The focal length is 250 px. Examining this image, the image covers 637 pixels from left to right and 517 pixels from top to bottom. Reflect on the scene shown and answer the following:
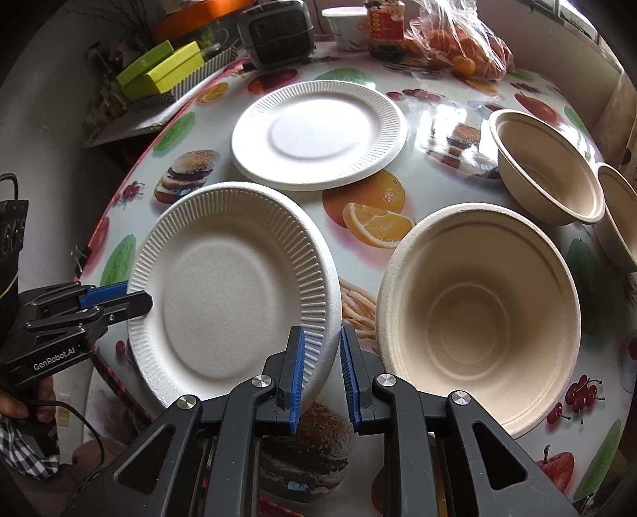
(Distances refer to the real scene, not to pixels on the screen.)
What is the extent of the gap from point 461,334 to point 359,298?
0.07 metres

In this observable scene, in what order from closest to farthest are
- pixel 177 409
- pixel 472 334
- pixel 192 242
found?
pixel 177 409, pixel 472 334, pixel 192 242

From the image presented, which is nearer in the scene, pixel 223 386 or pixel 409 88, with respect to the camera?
pixel 223 386

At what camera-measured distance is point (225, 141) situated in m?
0.25

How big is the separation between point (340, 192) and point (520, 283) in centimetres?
15.1

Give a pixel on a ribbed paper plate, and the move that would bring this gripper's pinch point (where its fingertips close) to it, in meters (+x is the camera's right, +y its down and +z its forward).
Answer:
[223,286], offset (-0.066, -0.025, 0.031)

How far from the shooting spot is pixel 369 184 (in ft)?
0.62

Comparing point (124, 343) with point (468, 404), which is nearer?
point (468, 404)

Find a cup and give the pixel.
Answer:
(346, 24)

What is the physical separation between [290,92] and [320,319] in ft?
0.86

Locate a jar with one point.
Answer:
(384,20)

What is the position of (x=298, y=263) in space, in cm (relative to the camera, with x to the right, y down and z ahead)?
(-1.2, -0.4, 14.5)

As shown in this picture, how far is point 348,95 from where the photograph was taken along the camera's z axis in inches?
8.95

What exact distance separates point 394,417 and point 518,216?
13.4 cm

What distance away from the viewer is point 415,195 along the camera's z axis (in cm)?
17.8

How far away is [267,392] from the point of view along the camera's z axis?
0.243ft

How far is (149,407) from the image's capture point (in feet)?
0.50

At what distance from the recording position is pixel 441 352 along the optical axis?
13.4 cm

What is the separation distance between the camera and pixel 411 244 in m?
0.12

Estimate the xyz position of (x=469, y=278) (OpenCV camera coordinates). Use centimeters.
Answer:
(10.0, 0.5, 14.1)

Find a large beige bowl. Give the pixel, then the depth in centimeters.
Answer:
(477, 310), 13.7 centimeters

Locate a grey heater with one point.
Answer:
[278,31]
